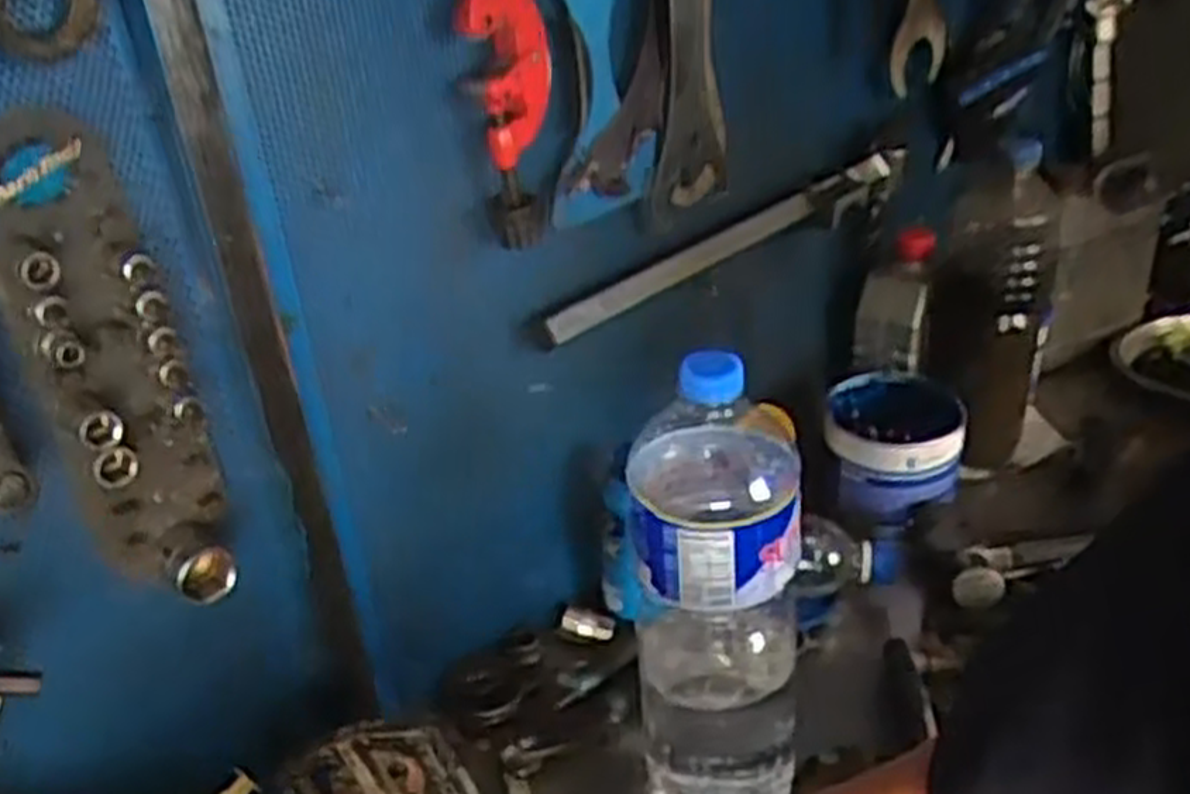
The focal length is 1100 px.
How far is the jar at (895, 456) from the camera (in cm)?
87.7
